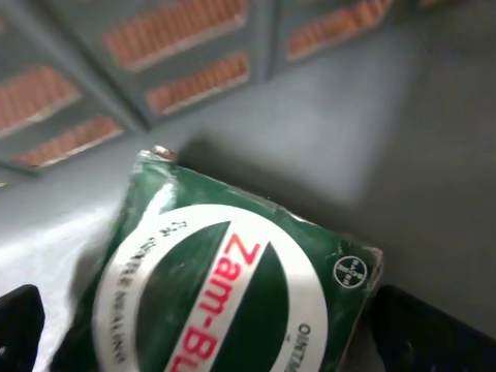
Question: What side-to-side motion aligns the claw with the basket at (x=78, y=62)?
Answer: With respect to the gripper tips, the lateral displacement of the basket at (x=78, y=62) is 2 cm to the left.

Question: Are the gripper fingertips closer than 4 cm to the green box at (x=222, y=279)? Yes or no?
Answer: Yes.

